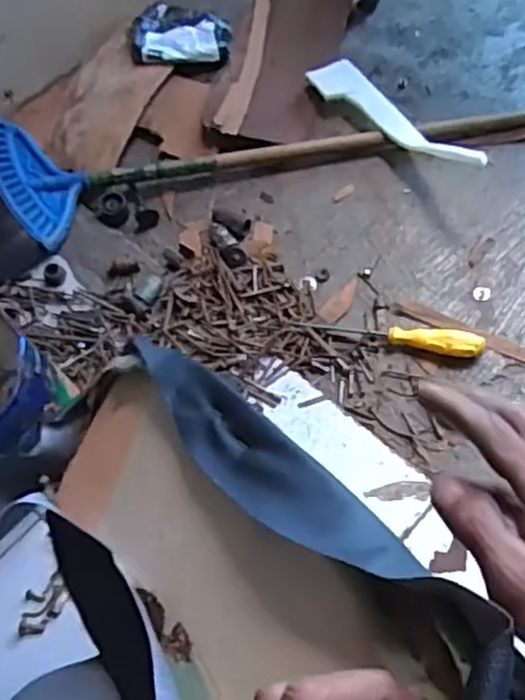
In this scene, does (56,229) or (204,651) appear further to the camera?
(56,229)

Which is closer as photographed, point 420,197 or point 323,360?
point 323,360

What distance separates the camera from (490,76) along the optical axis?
0.960 m

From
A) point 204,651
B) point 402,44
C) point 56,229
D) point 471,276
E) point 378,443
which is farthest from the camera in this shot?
point 402,44

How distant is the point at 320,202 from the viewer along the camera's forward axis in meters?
0.904

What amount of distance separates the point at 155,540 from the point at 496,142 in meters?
0.720

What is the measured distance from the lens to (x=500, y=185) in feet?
2.836

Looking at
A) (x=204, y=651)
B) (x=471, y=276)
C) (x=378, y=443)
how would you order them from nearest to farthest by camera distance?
(x=204, y=651)
(x=378, y=443)
(x=471, y=276)

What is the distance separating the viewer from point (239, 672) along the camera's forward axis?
318mm

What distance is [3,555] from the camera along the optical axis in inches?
28.65

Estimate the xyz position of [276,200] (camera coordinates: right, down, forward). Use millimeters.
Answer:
(23, -183, 915)

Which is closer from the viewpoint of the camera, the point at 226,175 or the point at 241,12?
the point at 226,175

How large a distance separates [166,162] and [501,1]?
0.523m

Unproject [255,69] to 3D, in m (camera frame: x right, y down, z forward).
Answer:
(-0.002, -0.374, 1.018)

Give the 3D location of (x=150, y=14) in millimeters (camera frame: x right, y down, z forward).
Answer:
(-144, -451, 1060)

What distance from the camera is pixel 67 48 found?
41.28 inches

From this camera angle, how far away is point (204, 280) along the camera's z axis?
2.810 feet

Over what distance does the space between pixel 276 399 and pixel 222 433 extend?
1.297 feet

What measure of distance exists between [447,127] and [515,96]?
0.114 m

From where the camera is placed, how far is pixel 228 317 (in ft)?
2.702

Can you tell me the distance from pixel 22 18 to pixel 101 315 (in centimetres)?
41.8

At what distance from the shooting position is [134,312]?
838mm

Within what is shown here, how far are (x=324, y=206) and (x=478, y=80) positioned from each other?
28.6cm
